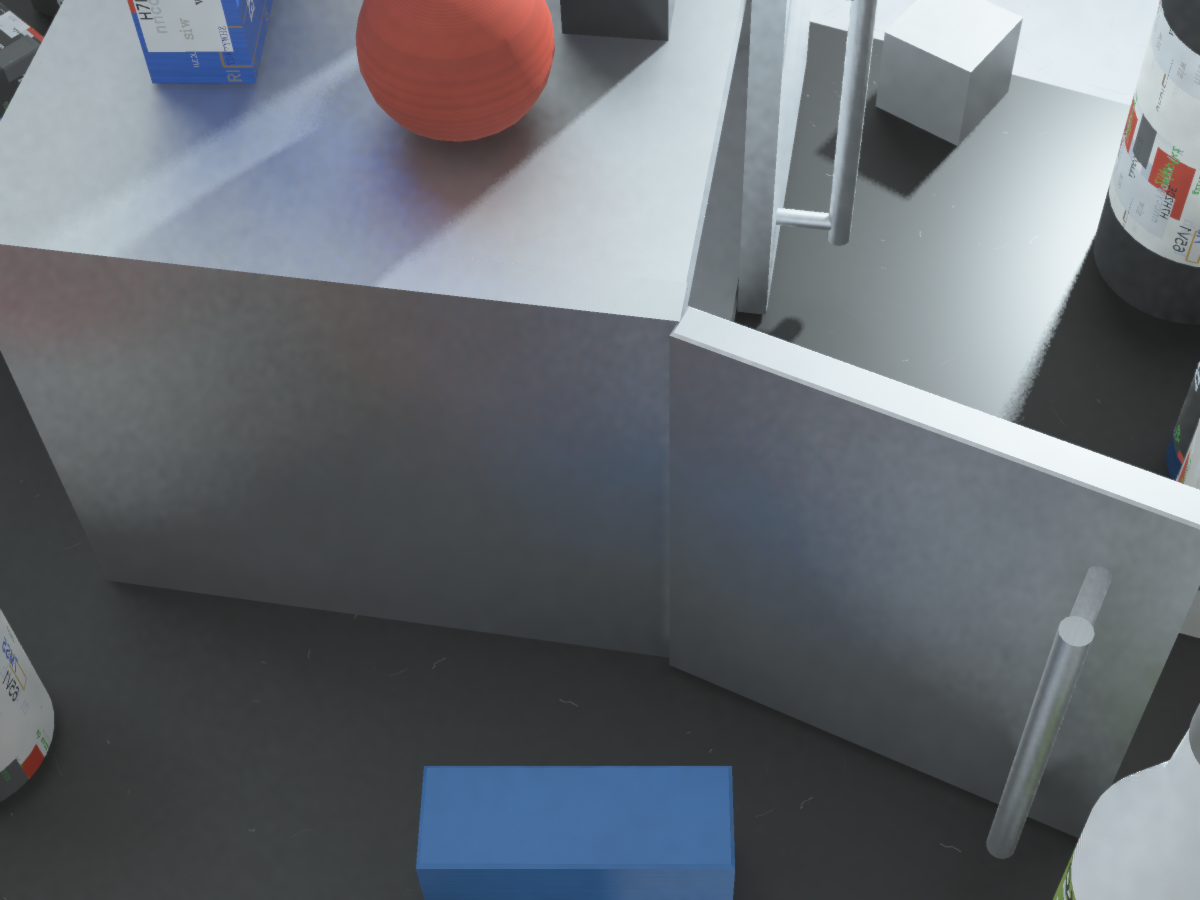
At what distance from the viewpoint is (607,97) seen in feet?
2.17

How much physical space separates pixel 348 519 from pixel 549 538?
0.271 feet

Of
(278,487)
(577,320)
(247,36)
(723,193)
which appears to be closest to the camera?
(577,320)

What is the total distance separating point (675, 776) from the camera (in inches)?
26.58

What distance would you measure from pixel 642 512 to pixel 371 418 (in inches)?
4.25

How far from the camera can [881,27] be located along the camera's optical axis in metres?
2.04

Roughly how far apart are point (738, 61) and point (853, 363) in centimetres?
20.0

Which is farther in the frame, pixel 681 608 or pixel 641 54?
pixel 681 608

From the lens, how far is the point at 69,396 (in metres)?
0.69

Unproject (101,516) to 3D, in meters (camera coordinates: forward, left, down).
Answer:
(0.762, 0.209, 0.028)

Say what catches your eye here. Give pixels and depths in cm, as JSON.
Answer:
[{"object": "block", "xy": [948, 64], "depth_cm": 91.5}]

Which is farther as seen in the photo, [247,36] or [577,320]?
[247,36]

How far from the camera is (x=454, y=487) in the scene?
698 millimetres

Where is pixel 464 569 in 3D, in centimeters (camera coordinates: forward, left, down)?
(74.6, 5.5, 4.9)

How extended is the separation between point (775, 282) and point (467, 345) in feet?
1.00

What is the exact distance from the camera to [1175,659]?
30.18 inches

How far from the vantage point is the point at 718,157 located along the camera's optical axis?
0.93 m

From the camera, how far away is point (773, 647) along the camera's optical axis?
0.72 m
